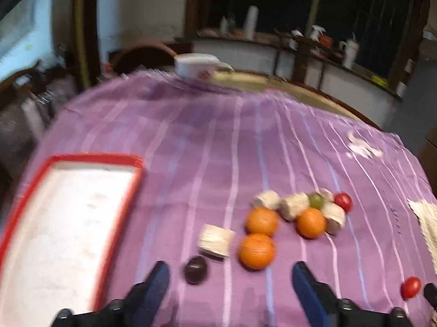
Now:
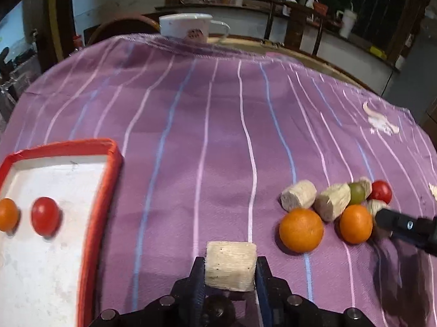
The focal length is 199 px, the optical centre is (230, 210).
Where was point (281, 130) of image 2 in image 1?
[263, 156]
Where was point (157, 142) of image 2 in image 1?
[170, 161]
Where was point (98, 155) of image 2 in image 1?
[128, 166]
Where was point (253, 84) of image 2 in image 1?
[249, 120]
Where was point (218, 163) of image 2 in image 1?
[211, 178]
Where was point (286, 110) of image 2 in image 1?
[270, 141]
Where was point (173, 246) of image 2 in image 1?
[175, 227]
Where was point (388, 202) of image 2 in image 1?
[348, 209]
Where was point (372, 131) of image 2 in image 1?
[348, 155]
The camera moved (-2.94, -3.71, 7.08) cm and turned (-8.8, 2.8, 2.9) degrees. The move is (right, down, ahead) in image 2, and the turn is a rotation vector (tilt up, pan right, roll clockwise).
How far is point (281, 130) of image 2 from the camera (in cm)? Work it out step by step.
Same point in image 1: (263, 156)
Lens distortion: too large to triangulate
Depth by eye ≈ 22.0 cm
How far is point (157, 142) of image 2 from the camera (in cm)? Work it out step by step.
Same point in image 1: (170, 161)
Lens distortion: too large to triangulate
Depth by eye ≈ 18.1 cm
